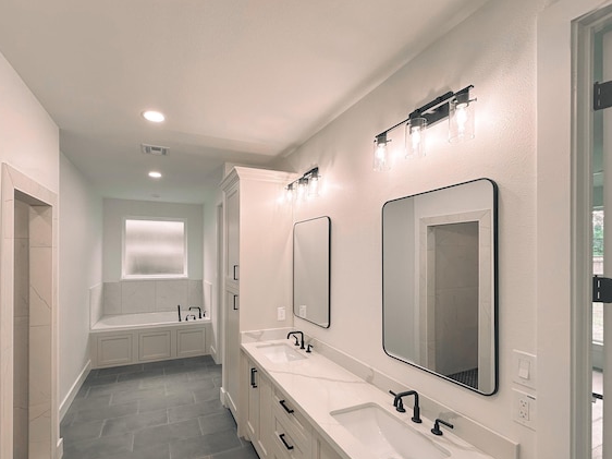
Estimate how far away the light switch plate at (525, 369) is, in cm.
104.3
